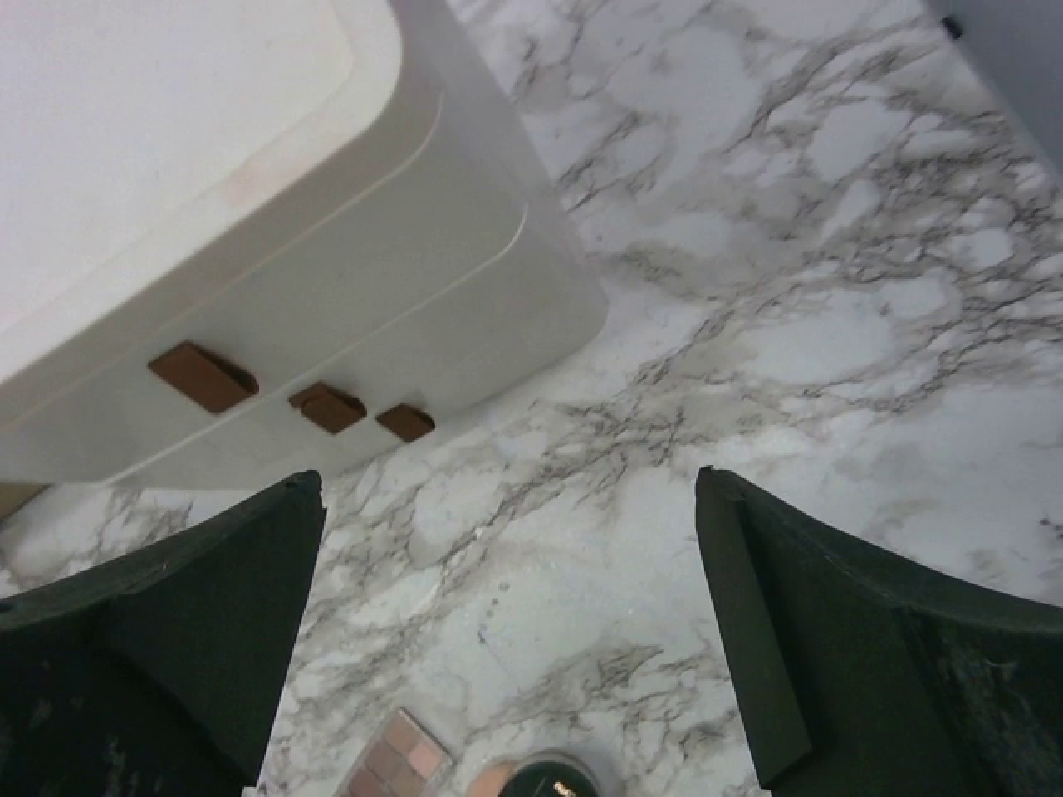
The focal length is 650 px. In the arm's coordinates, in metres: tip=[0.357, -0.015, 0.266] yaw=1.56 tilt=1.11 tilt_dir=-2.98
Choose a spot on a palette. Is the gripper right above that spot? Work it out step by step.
Palette: at (404, 762)
Spot straight below the gripper: (670, 520)
Gap right in the picture ≈ -0.172 m
Gap up in the picture ≈ -0.147 m
Picture right, in the arm's axes = (cos(yaw), sin(yaw)) = (cos(1.56), sin(1.56)) = (0.011, 1.000)
Picture up, in the arm's axes = (-sin(yaw), cos(yaw)) = (-1.000, 0.011)
Move = gap right * picture right + gap up * picture up = -0.172 * (0.011, 1.000) + (-0.147) * (-1.000, 0.011) = (0.145, -0.174) m
New position = tip + move = (0.357, -0.015) + (0.145, -0.174) = (0.502, -0.189) m
Distance to move = sqrt(0.145^2 + (-0.174)^2) = 0.226 m
Lined up (within 0.02 m)? 0.226 >= 0.02, so no
